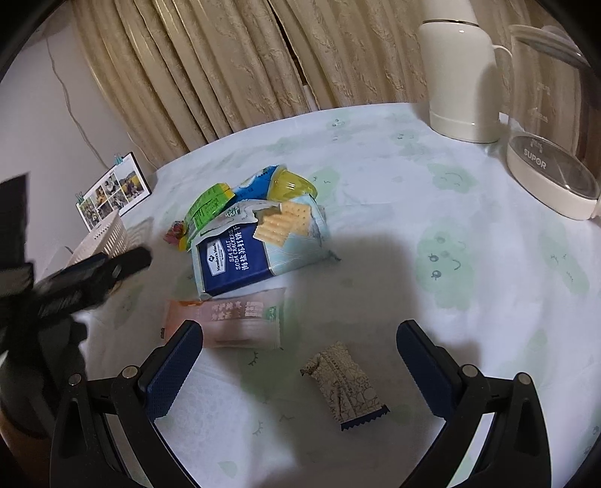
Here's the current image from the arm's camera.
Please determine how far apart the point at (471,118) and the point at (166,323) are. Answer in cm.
Just about 43.6 centimetres.
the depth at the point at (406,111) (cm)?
That's 33.8 centimetres.
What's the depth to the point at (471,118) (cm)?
Somewhere near 20.7 centimetres.
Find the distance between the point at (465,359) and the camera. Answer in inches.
It's 3.7 inches away.
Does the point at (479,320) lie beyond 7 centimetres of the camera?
Yes
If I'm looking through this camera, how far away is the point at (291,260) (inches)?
Its depth is about 6.6 inches.
